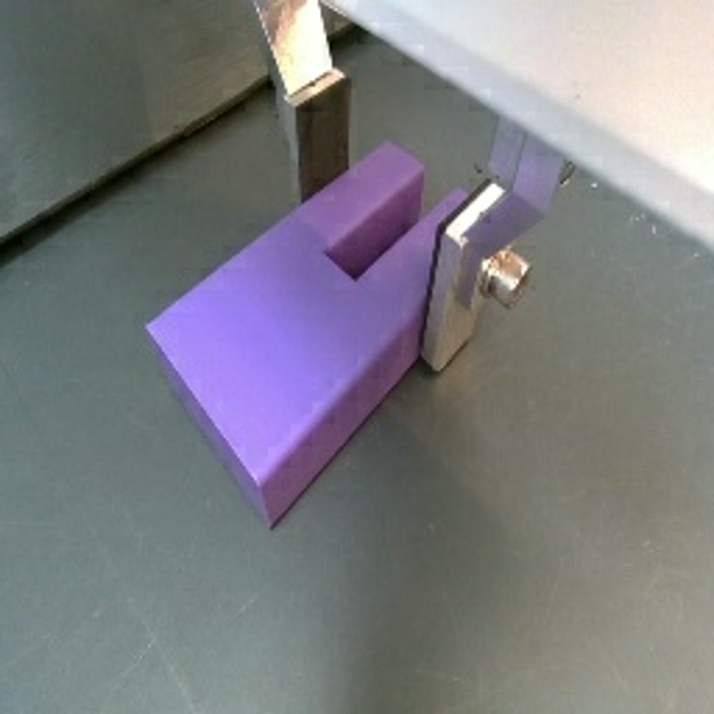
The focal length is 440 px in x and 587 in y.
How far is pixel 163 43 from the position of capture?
0.19 m

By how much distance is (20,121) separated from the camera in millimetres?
165

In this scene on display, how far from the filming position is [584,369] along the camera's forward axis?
13.7cm

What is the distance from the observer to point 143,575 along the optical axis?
0.354 ft

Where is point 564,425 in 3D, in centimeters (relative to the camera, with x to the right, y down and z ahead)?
(6.3, 1.4, 12.7)

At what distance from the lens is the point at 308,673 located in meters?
0.10

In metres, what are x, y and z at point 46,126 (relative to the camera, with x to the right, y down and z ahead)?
(-0.119, -0.069, 0.170)

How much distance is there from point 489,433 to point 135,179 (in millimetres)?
169

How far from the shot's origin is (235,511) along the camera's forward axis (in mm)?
116

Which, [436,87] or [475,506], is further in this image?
[436,87]

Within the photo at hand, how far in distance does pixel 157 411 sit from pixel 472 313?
0.10m

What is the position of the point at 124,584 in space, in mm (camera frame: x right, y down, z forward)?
(-56, 42, 107)

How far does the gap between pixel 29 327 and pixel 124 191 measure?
2.45 inches

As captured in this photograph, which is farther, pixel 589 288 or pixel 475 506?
pixel 589 288

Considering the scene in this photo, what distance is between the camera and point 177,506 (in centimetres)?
11.7

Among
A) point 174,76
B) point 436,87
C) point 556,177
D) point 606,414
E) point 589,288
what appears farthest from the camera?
point 436,87

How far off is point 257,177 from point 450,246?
109mm

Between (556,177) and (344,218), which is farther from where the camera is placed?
(344,218)

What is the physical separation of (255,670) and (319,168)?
12.6 cm

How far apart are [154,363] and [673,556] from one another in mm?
152

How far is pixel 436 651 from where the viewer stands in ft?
0.32

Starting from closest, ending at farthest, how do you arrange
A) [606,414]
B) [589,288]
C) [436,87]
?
[606,414]
[589,288]
[436,87]

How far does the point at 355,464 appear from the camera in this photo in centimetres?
12.2
